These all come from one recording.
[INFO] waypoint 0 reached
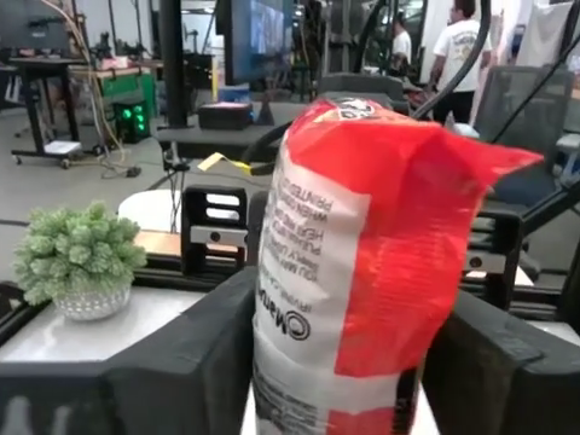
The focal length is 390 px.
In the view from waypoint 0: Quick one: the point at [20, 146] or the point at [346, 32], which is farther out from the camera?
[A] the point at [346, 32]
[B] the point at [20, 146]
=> [B] the point at [20, 146]
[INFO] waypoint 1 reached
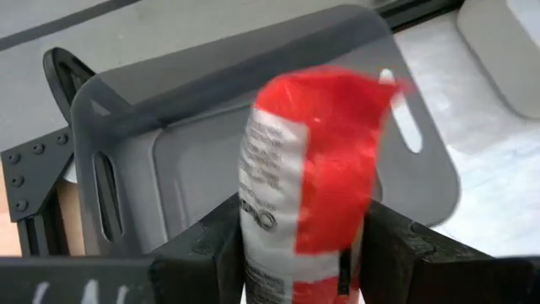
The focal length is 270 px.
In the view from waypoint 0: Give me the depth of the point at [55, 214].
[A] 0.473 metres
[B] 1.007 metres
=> [A] 0.473 metres
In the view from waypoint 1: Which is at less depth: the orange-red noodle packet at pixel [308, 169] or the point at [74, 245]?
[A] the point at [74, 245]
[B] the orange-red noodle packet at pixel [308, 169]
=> [B] the orange-red noodle packet at pixel [308, 169]
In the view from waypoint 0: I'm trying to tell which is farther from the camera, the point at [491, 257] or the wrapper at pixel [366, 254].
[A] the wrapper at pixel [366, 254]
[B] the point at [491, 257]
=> [B] the point at [491, 257]
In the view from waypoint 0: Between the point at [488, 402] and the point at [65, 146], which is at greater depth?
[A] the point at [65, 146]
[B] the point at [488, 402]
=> [A] the point at [65, 146]
